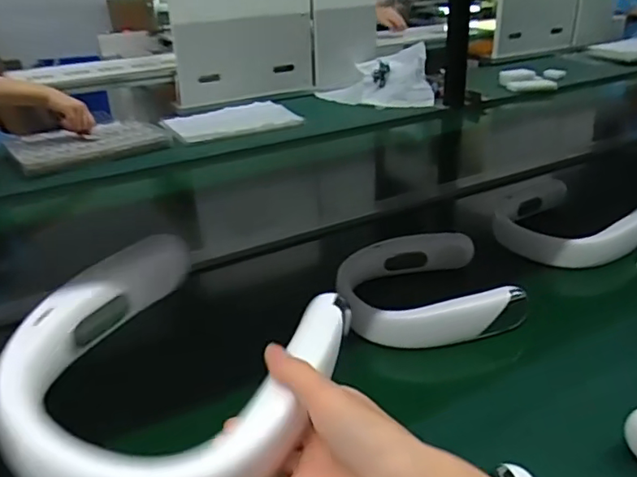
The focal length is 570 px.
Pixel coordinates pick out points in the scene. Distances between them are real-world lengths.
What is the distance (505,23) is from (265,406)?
2072mm

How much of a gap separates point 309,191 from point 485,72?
694 millimetres

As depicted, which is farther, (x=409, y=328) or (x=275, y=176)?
(x=275, y=176)

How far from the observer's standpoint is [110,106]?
2.38 m

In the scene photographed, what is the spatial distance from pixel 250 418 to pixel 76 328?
0.14 metres

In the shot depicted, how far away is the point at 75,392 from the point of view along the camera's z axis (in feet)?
7.33

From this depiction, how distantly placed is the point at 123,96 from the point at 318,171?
3.127 feet

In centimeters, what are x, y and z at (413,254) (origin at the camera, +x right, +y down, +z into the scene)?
(12.6, 2.1, 76.7)

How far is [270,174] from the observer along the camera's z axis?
1.79 meters

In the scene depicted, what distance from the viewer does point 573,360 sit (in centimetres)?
64.8

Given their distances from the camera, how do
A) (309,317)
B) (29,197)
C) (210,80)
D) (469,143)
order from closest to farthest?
(309,317), (29,197), (210,80), (469,143)

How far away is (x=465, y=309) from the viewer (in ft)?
2.08

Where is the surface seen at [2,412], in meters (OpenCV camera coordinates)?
(-0.171, 0.094, 0.310)

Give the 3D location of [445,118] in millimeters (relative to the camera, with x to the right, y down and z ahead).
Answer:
(348, -330, 1569)

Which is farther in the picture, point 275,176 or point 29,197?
point 275,176

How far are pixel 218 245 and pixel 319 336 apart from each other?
1.44 metres

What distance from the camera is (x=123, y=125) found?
1.44 m

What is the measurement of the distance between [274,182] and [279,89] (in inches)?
11.25

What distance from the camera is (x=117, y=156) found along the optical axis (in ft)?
4.14

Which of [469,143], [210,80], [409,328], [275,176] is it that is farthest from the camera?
[469,143]

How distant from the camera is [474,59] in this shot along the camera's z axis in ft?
7.08

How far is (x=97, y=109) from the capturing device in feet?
8.05

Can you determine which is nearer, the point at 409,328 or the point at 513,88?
the point at 409,328
